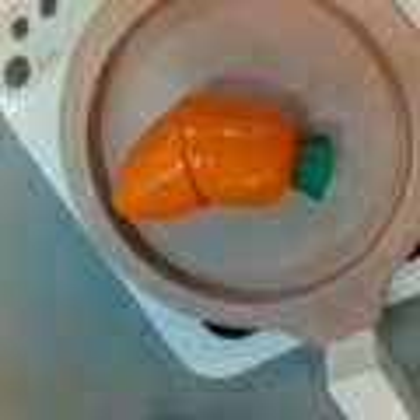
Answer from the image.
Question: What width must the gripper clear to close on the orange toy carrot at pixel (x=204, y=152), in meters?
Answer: 0.032 meters

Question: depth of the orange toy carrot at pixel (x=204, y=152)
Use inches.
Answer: 6.2 inches

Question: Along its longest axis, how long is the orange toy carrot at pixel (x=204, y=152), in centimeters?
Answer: 6.6 centimeters

